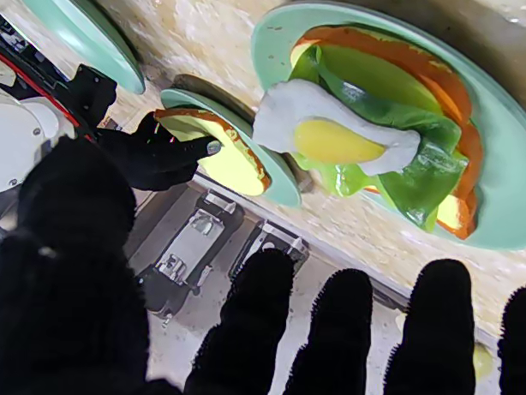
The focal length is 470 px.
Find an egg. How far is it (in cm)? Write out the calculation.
Pixel: (329, 137)
Endpoints: (260, 108), (417, 147)
Size in the image = √((417 − 260)² + (147 − 108)²) = 162 px
Physical size ≈ 7.6 cm
Distance from the camera = focal length × physical size ÷ size in the image = 470 × 7.6 ÷ 162 = 22.0 cm
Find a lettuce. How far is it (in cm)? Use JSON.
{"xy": [415, 176], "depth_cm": 23.2}
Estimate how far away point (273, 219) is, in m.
0.722
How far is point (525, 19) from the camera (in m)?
0.157
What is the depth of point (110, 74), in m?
0.526
